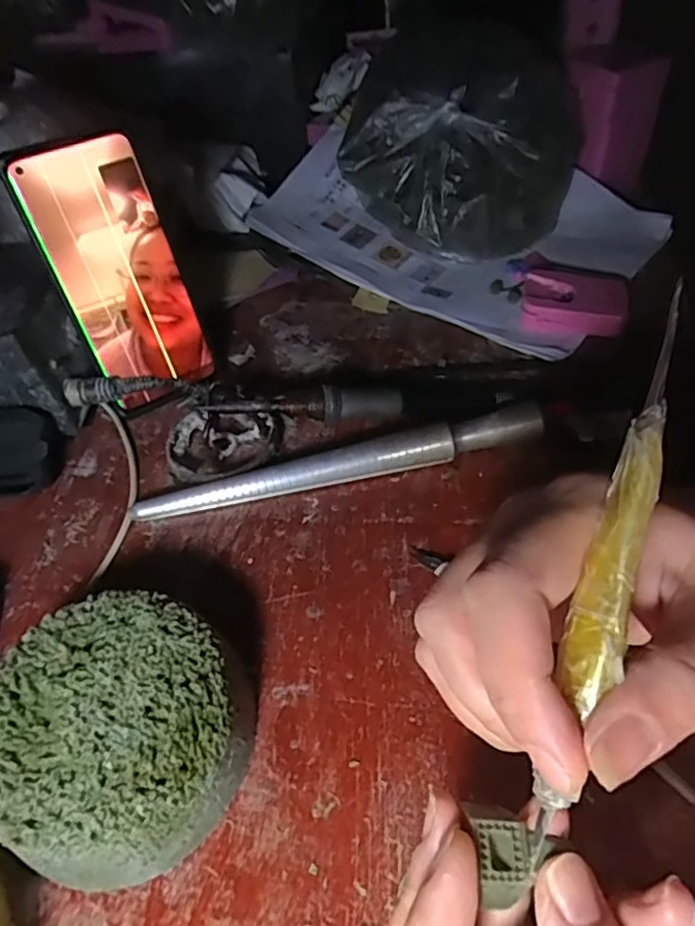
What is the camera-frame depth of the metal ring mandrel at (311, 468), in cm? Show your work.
Edges: (130, 514), (544, 419)
Real span across the line of sight ≈ 24.7 cm
Span in the image = √((544 - 130)² + (514 - 419)²) = 425 px
Focal length ≈ 610 px
Depth = focal length × real span / span in the image = 610 × 24.7 / 425 = 35.5 cm
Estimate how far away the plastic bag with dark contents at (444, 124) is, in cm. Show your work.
Edges: (339, 149), (580, 147)
Real span across the line of sight ≈ 20.2 cm
Span in the image = √((580 - 339)² + (149 - 147)²) = 241 px
Depth = focal length × real span / span in the image = 610 × 20.2 / 241 = 51.1 cm
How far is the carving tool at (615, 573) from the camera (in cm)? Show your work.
Edges: (681, 282), (535, 865)
Real span across the line of sight ≈ 14.9 cm
Span in the image = √((681 - 535)² + (865 - 282)²) = 601 px
Depth = focal length × real span / span in the image = 610 × 14.9 / 601 = 15.1 cm
